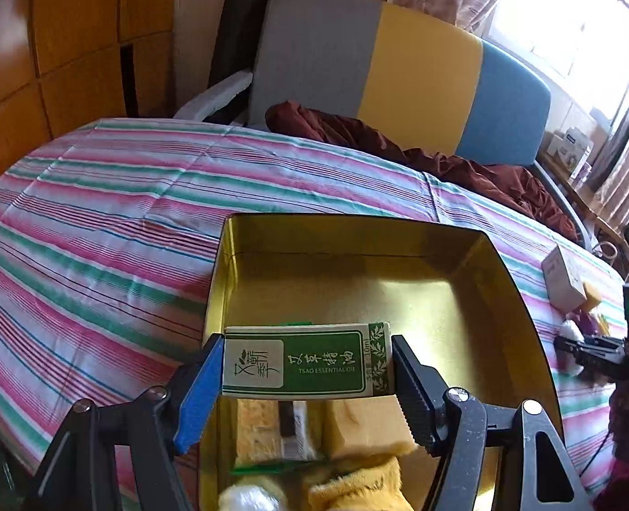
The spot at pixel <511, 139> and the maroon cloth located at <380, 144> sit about twenty-eight inches from each other.
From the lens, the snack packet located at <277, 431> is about six inches away.
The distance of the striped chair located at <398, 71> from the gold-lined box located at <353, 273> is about thirty-one inches.
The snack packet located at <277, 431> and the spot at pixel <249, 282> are five inches apart.
